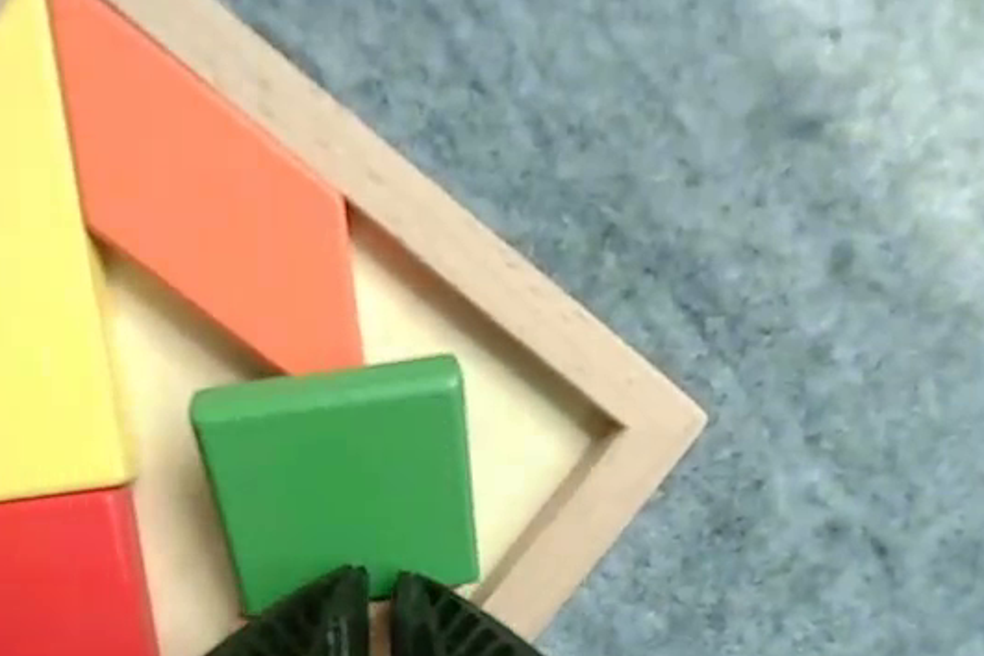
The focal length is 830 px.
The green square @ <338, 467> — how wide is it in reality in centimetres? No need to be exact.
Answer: The breadth of the green square @ <338, 467> is about 3 centimeters.
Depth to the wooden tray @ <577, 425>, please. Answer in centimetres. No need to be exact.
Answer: The estimated depth of the wooden tray @ <577, 425> from the camera is 13 centimeters.
